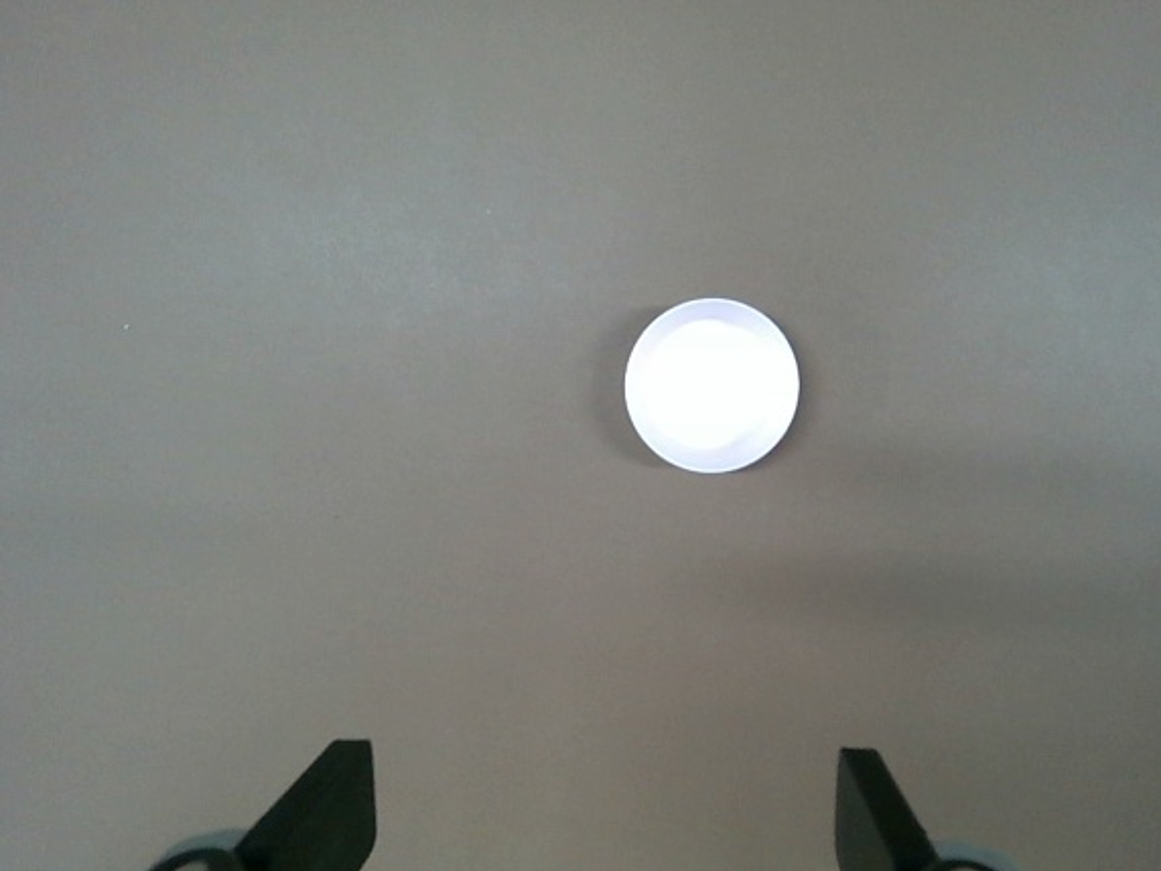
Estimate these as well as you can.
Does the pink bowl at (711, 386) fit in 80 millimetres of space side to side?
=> No
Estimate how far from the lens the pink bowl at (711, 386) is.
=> 58.3 centimetres
